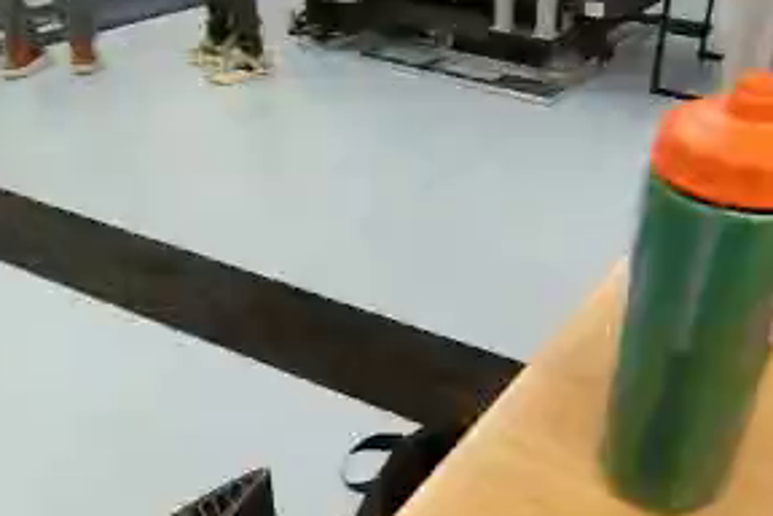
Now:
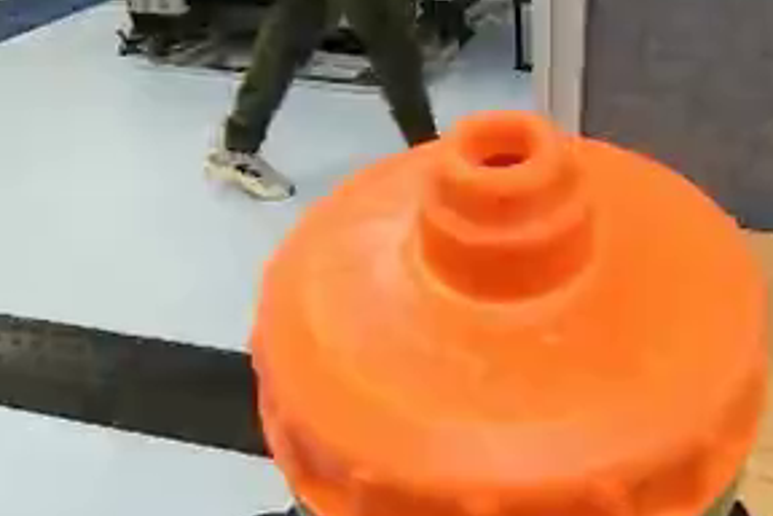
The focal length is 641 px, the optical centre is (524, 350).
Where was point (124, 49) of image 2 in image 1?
[293, 29]
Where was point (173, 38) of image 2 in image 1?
[336, 25]
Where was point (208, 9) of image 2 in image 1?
[374, 1]
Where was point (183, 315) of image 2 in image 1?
[313, 267]
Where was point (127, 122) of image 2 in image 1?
[285, 92]
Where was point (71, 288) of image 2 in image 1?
[218, 228]
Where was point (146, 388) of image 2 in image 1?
[272, 324]
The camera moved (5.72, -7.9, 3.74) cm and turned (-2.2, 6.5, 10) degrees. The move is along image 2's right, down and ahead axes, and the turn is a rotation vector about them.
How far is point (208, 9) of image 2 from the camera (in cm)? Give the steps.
Match in image 1: (374, 1)
Lens distortion: small
Corrected for the turn = (374, 1) rotated by (2.2, -6.5, -10) degrees = (226, -6)
Shift in x = 226 − 208 = 18 px
Pixels from centre = 226 − 524 = -298 px
Depth = (focal length × move right − pixels from centre × move ahead) / shift = (641 × 5.72 − (-298) × 3.74) / 18 = (3666.52 − (-1114.52)) / 18 = 4781.04 / 18 = 265.6 cm
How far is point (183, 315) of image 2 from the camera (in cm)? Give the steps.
Match in image 1: (313, 267)
Lens distortion: small
Corrected for the turn = (313, 267) rotated by (2.2, -6.5, -10) degrees = (214, 284)
Shift in x = 214 − 183 = 31 px
Pixels from centre = 214 − 524 = -310 px
Depth = (focal length × move right − pixels from centre × move ahead) / shift = (641 × 5.72 − (-310) × 3.74) / 31 = (3666.52 − (-1159.4)) / 31 = 4825.92 / 31 = 155.7 cm
